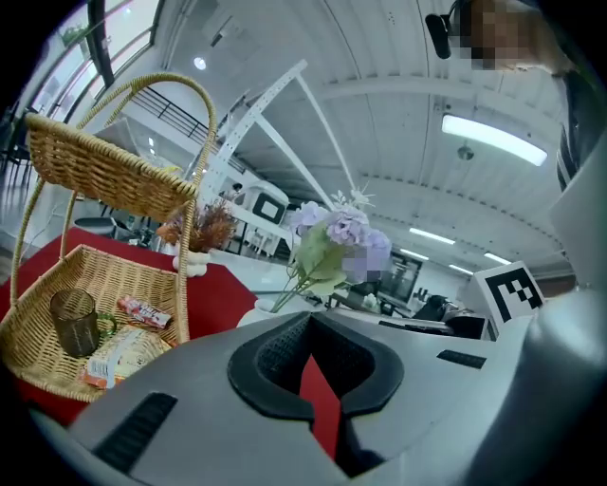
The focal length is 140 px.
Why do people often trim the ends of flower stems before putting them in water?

A fresh cut helps the stems take up water so the flowers last longer.

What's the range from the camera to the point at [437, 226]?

Roughly 3.02 metres from the viewpoint.

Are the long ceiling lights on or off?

The long ceiling lights are on.

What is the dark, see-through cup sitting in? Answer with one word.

Basket

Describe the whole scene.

A wide, rounded view shows a bright indoor space with a high white ceiling and large windows on the left. A two-tier wicker basket holding a cup and some packaged items stands on a red surface, with purple flowers near the middle. A person is partly visible at the top right, and a black-and-white square marker is on the right.

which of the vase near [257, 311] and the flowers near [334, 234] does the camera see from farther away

The vase is the more distant one.

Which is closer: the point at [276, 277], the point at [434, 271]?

The point at [276, 277] is closest.

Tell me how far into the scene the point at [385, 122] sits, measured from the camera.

1.42 metres.

